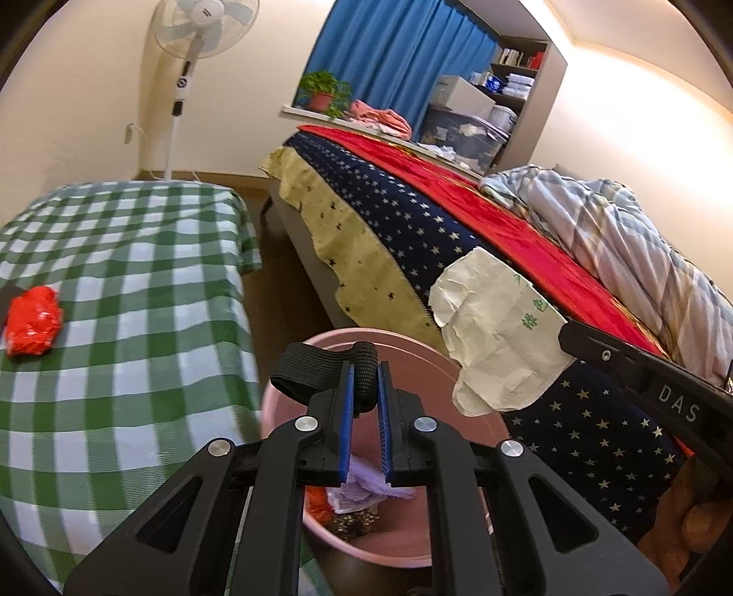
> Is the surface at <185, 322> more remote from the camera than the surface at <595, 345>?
yes
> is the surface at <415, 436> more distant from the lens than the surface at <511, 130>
no
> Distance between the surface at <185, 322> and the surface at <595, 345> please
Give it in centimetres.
28.7 cm
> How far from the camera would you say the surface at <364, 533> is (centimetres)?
30.9 cm
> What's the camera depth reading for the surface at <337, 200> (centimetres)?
55.5 cm
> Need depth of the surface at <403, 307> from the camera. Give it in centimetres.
39.6 cm
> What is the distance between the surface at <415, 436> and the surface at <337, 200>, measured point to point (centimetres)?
54.5 cm
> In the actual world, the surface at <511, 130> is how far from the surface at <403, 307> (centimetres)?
253.2 cm
